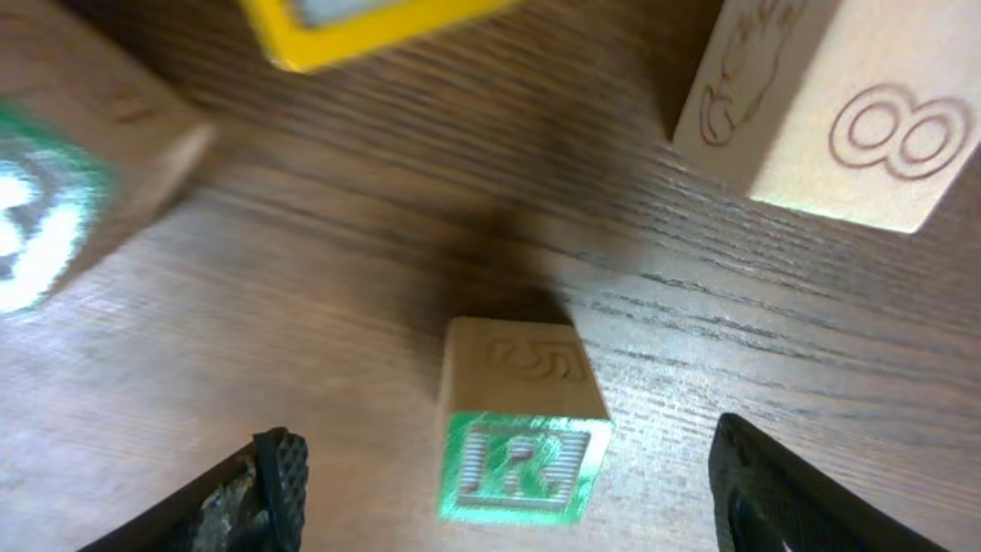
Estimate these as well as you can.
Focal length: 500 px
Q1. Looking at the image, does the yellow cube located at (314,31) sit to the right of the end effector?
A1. No.

